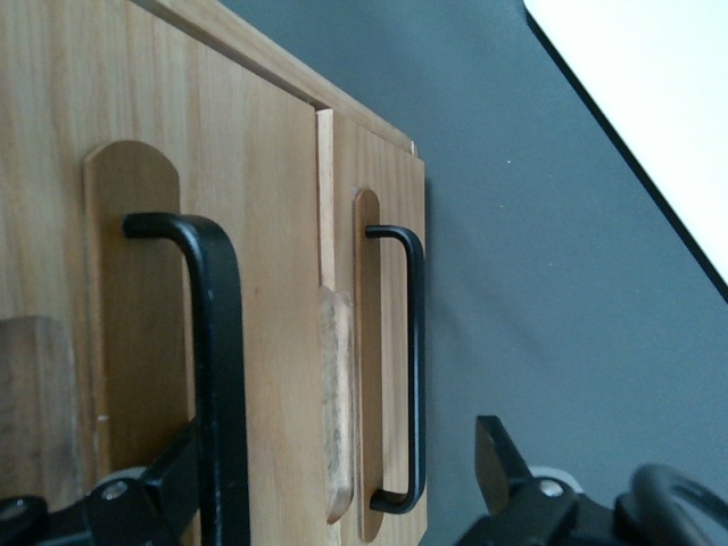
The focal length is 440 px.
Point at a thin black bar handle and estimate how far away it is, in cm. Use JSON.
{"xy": [206, 247], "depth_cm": 11.5}
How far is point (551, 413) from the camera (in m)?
0.34
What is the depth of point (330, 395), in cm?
23.5
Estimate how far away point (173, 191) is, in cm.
13.9
